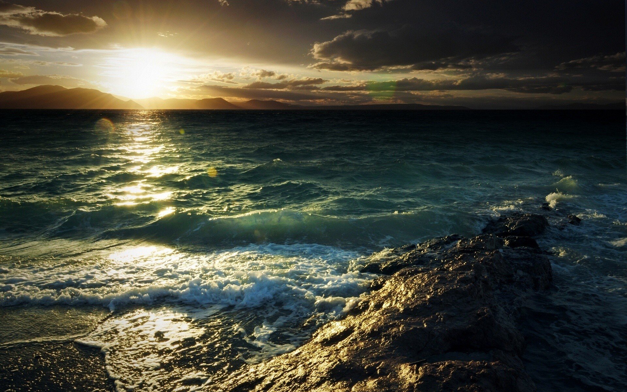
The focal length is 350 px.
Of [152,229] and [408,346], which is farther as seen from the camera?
[152,229]

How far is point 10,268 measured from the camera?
8.23 meters

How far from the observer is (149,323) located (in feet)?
19.6

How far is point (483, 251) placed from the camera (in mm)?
6777

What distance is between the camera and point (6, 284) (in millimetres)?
7316

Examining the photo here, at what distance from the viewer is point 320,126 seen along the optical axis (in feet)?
200

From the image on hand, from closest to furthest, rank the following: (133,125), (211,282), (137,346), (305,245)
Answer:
(137,346) → (211,282) → (305,245) → (133,125)

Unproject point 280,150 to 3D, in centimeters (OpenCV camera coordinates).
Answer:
(-290, -399, 3069)

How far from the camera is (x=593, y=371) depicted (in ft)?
14.5

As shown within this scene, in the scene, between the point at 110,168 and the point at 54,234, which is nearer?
the point at 54,234

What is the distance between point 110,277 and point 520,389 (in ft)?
25.8

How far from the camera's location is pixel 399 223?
11570mm

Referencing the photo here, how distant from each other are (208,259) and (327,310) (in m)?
3.97

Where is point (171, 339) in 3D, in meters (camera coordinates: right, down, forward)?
(-2.21, 2.24, 5.48)

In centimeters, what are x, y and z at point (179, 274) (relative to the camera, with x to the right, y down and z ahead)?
(-302, 177, 788)

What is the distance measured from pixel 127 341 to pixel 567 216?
1309 cm

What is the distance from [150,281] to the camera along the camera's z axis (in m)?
7.52

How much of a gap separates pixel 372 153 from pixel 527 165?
1101 centimetres

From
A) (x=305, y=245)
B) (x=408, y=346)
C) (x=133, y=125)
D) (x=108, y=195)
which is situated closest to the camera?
(x=408, y=346)

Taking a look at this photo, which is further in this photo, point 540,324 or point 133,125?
point 133,125

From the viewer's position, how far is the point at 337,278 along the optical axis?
7.30 m

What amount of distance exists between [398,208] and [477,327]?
933cm

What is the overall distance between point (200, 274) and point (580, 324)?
23.3 ft
